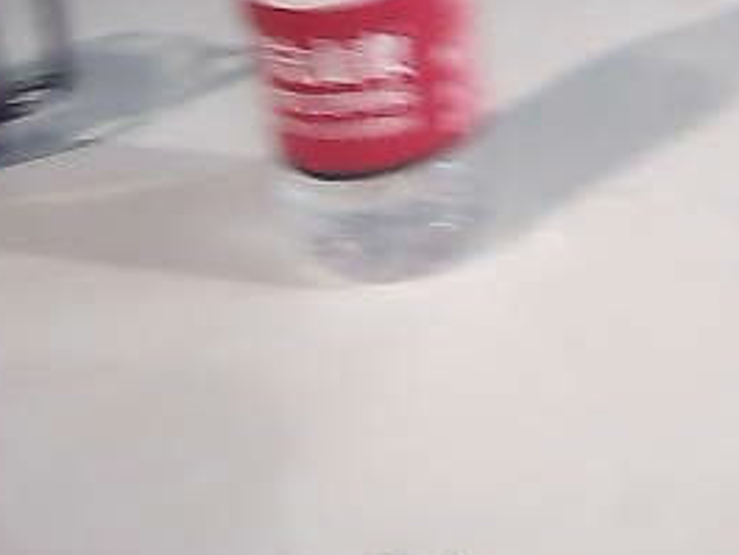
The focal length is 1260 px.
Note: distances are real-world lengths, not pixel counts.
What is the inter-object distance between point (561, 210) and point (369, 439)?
11.2cm

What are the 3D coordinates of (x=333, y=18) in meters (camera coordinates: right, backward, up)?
(-0.010, -0.320, 0.065)

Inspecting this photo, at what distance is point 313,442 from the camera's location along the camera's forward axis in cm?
32.3

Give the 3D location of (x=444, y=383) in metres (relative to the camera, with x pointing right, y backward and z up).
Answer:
(0.019, -0.333, -0.027)

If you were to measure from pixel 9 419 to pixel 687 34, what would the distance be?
0.951 ft

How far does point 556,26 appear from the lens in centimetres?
51.7

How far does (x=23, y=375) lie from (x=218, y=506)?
0.09 meters

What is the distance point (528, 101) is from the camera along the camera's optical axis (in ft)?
1.52

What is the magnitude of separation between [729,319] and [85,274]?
0.641 ft

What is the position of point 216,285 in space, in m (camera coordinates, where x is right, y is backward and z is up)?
(-0.045, -0.390, -0.002)

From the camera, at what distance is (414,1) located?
1.062 ft

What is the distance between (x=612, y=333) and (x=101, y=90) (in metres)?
0.27

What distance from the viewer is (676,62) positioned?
473 millimetres

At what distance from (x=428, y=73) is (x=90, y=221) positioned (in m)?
0.15

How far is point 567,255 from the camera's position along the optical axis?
37.3 centimetres

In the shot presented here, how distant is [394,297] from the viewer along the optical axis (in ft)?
1.21

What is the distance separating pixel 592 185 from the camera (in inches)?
15.93

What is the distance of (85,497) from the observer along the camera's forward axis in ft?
1.06
